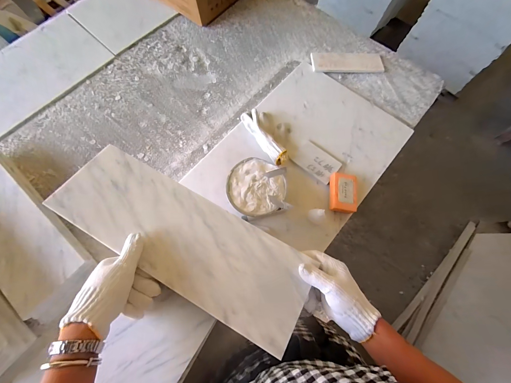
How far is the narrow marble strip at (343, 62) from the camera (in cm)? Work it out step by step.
Edge pixels: (311, 62), (382, 63)
True span ≈ 22.8 cm
Span in the image = √((382 - 311)² + (63 - 62)²) = 71 px
Focal length ≈ 230 px
Distance from the camera = focal length × true span / span in the image = 230 × 22.8 / 71 = 73.9 cm
